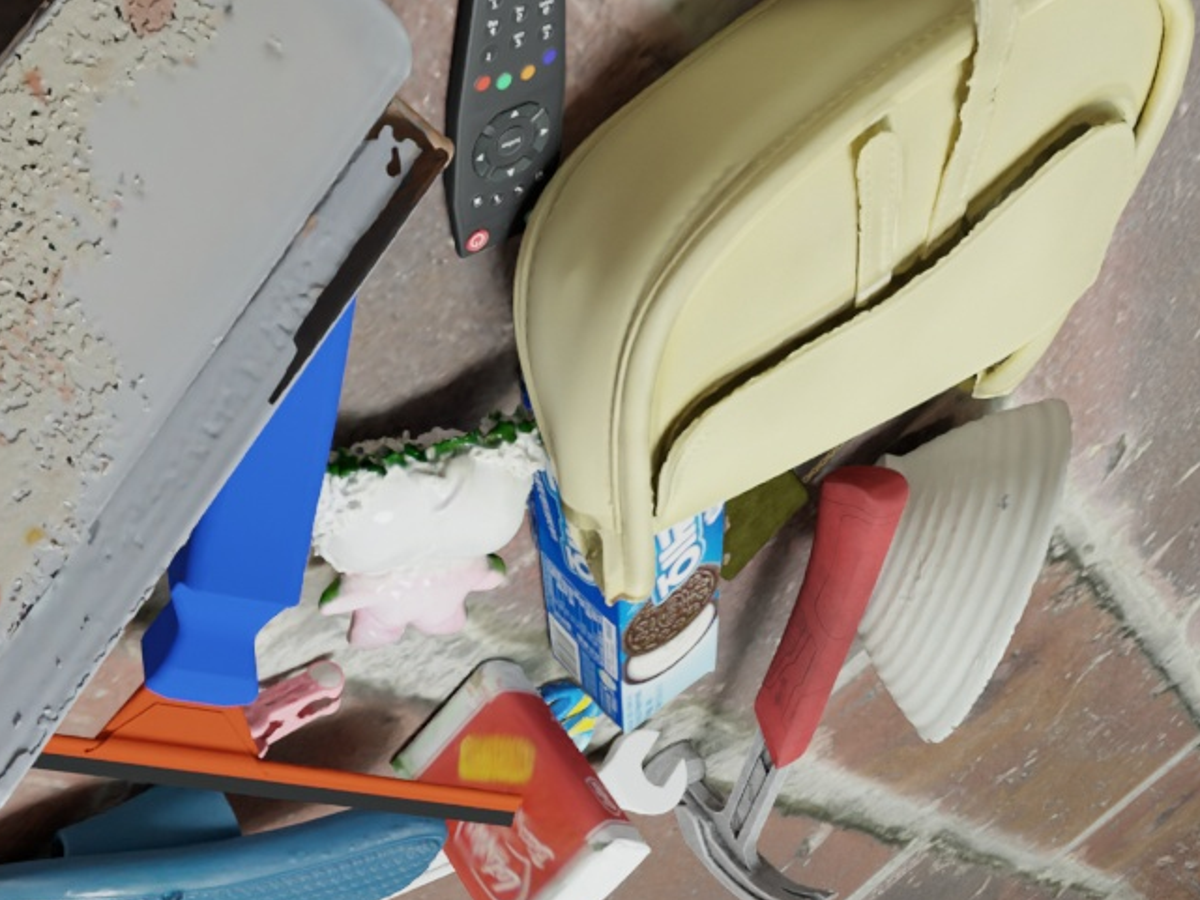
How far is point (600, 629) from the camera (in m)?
0.674
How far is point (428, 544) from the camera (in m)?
0.600
